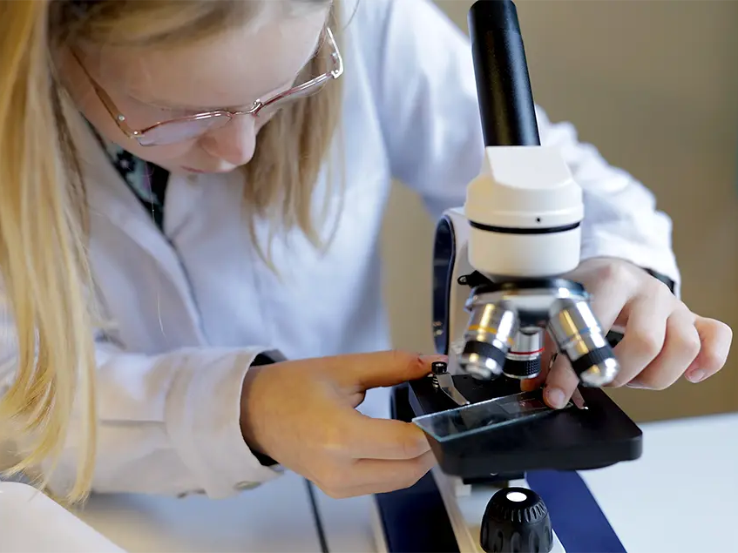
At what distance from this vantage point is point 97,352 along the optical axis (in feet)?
2.31

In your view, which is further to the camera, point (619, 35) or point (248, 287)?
point (619, 35)

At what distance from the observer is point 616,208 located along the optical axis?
0.74 meters

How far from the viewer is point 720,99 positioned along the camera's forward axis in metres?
1.29

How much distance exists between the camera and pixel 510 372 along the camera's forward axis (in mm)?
467

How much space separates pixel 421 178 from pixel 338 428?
383 mm

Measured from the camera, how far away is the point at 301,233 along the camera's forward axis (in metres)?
0.81

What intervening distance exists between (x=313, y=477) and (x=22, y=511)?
0.22 metres

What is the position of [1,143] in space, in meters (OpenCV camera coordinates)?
(-0.24, -0.09, 0.50)

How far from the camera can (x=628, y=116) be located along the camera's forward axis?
1281 mm

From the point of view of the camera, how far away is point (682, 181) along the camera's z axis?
4.38ft

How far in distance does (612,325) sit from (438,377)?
0.15m

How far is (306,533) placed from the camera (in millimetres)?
670

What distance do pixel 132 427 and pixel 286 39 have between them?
0.38 m

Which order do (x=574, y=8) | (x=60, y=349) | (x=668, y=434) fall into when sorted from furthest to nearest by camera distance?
(x=574, y=8)
(x=668, y=434)
(x=60, y=349)

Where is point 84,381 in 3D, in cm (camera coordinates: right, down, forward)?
(-22, 8, 59)

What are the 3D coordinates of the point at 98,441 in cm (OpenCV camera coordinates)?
(-24, 15, 68)

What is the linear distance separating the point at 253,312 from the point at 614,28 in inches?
31.0

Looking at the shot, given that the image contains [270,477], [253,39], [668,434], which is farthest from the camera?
[668,434]

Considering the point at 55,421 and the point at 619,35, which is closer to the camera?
the point at 55,421

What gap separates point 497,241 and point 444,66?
45cm

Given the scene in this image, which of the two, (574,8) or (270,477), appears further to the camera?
(574,8)

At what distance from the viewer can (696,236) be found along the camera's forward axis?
4.48ft
